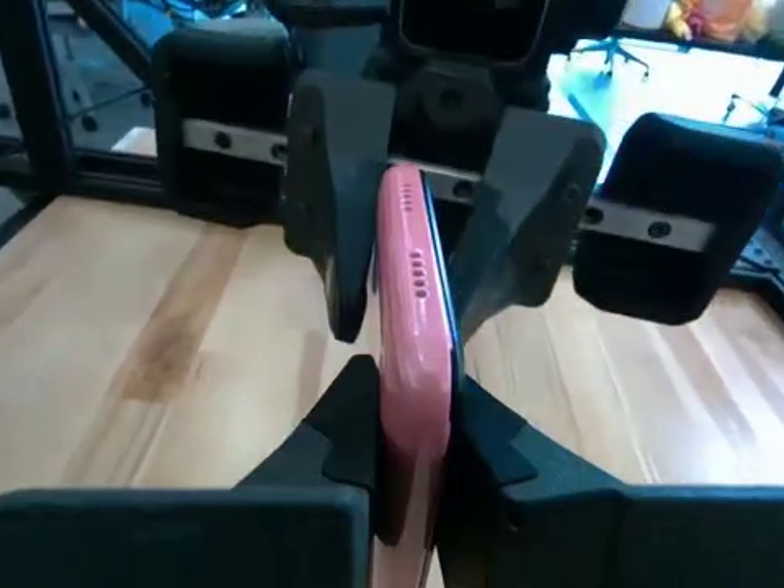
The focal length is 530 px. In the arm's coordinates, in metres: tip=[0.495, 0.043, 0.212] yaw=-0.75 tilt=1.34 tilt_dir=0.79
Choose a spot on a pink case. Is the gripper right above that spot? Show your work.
Pink case: at (414, 311)
Spot straight below the gripper: (410, 385)
Gap right in the picture ≈ -0.005 m
Gap up in the picture ≈ -0.011 m, after correcting for the viewing angle (in raw pixels, the point is above the landing spot)
Picture right, in the arm's axes = (cos(yaw), sin(yaw)) = (cos(-0.75), sin(-0.75)) = (0.732, -0.682)
Picture up, in the arm's axes = (-sin(yaw), cos(yaw)) = (0.682, 0.732)
Move = gap right * picture right + gap up * picture up = -0.005 * (0.732, -0.682) + (-0.011) * (0.682, 0.732) = (-0.011, -0.005) m
New position = tip + move = (0.495, 0.043) + (-0.011, -0.005) = (0.484, 0.038) m
Distance to move = sqrt((-0.011)^2 + (-0.005)^2) = 0.012 m
Lined up (within 0.02 m)? 0.012 < 0.02, so yes
